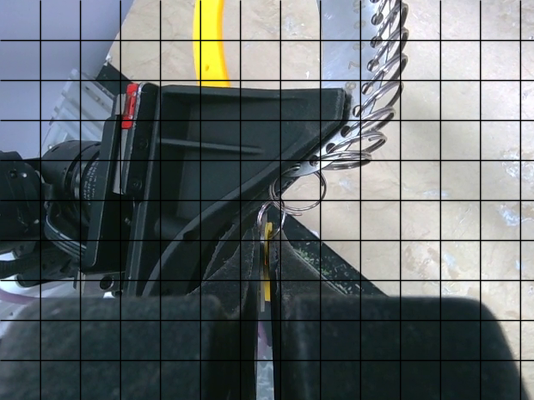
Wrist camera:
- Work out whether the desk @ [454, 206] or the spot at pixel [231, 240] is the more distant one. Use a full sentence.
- Comparing the desk @ [454, 206] with the spot at pixel [231, 240], the object at greater depth is the desk @ [454, 206].
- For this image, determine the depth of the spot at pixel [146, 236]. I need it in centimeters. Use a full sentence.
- As far as I can tell, the spot at pixel [146, 236] is 14.8 centimeters from the camera.
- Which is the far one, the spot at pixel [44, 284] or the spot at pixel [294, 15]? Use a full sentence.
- Of the spot at pixel [44, 284] and the spot at pixel [294, 15], the camera is farther from the spot at pixel [294, 15].
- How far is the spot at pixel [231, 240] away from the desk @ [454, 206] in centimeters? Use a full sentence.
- A string stretched from the spot at pixel [231, 240] to the desk @ [454, 206] would measure 27.6 centimeters.
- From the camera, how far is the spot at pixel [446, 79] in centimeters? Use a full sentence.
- Looking through the camera, the spot at pixel [446, 79] is about 34.1 centimeters away.
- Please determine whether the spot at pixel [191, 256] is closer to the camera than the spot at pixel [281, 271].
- nope
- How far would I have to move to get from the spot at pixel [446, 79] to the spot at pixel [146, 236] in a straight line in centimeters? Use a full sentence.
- Measured in 3D, the distance from the spot at pixel [446, 79] to the spot at pixel [146, 236] is 33.5 centimeters.
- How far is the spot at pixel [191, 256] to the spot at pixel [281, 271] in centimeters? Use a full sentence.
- From the spot at pixel [191, 256] to the spot at pixel [281, 271] it is 6.6 centimeters.
